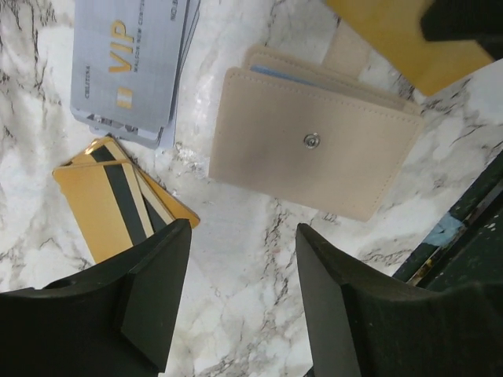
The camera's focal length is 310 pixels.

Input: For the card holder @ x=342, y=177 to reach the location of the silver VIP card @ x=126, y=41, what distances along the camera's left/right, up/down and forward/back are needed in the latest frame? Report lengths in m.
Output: Left by 0.119 metres / up by 0.072 metres / back by 0.013 metres
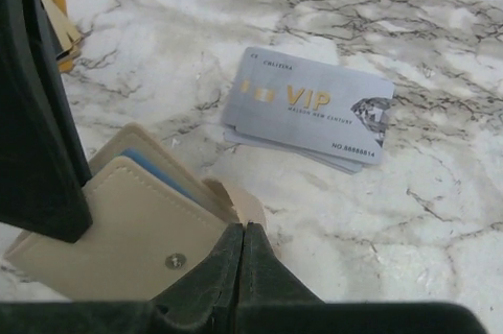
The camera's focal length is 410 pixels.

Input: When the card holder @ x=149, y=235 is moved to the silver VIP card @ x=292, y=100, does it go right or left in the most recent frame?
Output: Right
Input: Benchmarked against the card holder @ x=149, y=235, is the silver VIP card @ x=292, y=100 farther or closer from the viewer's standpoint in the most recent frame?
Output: Farther
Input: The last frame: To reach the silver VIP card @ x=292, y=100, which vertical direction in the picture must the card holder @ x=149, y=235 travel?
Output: Up
